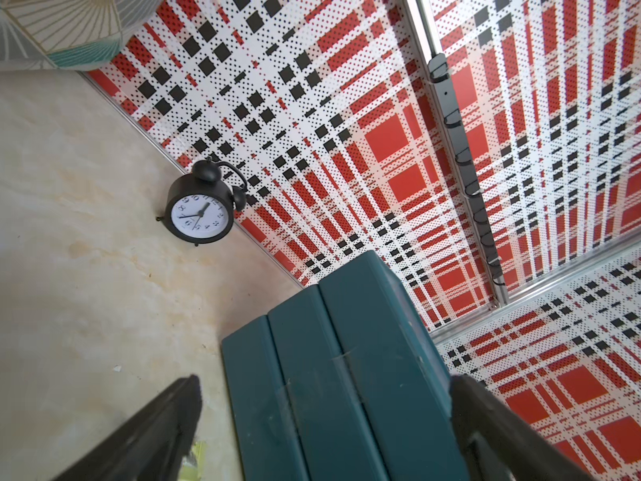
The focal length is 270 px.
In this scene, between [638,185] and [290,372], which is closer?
[290,372]

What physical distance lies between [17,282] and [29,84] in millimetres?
230

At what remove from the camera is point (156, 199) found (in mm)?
383

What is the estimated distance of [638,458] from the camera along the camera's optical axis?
57.6 centimetres

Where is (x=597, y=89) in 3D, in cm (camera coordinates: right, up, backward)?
(55.7, 28.3, -53.3)

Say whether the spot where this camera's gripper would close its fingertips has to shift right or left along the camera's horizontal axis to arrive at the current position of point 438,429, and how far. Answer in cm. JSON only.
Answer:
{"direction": "right", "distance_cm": 9.6}

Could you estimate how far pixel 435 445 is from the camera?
220 millimetres

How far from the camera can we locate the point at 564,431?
0.66 metres

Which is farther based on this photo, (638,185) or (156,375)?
(638,185)

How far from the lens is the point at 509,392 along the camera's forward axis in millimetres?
759

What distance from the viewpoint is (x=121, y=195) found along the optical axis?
332 millimetres

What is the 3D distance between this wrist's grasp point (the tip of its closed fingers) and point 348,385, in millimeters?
188

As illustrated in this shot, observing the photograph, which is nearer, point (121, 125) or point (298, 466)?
point (298, 466)

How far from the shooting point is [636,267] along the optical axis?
767 mm

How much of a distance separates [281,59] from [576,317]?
39.38 inches

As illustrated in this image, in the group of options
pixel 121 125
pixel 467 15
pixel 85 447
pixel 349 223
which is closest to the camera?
pixel 85 447

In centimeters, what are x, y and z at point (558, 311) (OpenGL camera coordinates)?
(71.8, -19.9, -81.0)

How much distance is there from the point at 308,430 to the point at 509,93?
63.0cm

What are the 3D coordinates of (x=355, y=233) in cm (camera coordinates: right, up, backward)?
(9.1, 1.8, -68.5)

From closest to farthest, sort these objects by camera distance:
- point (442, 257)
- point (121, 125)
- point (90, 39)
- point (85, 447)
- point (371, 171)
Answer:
1. point (85, 447)
2. point (90, 39)
3. point (121, 125)
4. point (371, 171)
5. point (442, 257)

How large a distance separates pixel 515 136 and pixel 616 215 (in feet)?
1.59

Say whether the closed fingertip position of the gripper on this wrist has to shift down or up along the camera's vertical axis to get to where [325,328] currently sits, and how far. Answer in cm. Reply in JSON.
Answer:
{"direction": "down", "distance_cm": 3.8}

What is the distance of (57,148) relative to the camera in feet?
0.95

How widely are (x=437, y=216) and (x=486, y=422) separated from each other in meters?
0.66

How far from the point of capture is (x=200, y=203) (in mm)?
358

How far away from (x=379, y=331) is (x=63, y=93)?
1.497 feet

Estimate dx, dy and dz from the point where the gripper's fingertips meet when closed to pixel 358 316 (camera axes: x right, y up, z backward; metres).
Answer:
(0.038, -0.023, -0.182)
